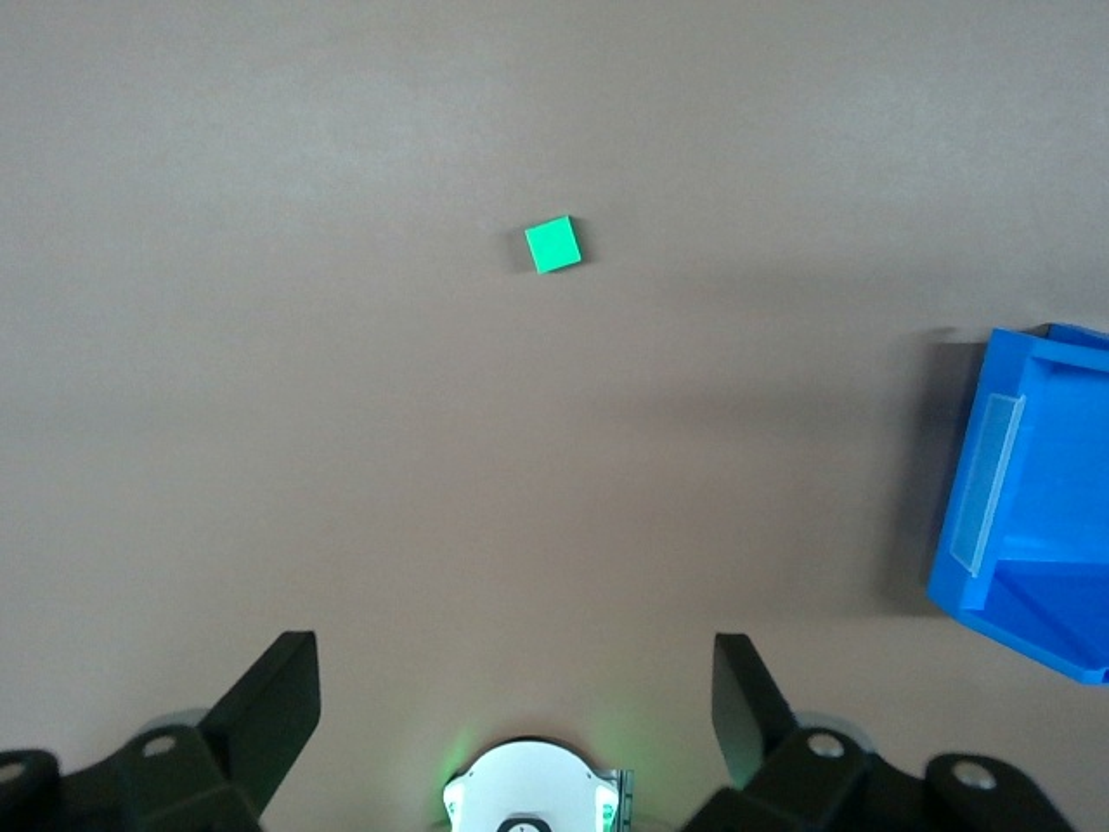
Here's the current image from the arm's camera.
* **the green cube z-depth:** 51.2 centimetres.
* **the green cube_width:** 3.8 centimetres.
